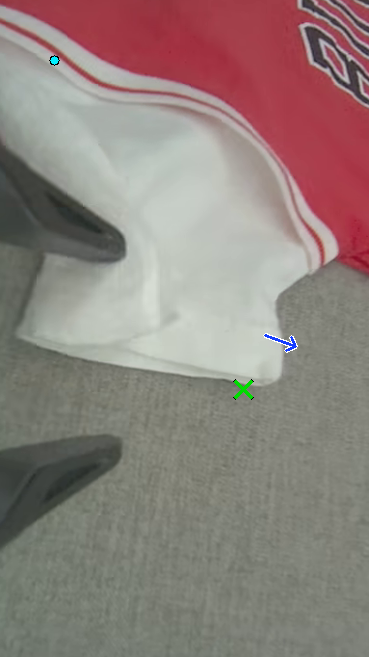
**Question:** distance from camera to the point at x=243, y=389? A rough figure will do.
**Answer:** 147 mm

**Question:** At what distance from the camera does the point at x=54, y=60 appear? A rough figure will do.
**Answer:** 145 mm

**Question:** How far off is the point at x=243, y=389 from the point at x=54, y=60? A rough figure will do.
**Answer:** 119 mm

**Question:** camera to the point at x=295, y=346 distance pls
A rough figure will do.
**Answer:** 158 mm

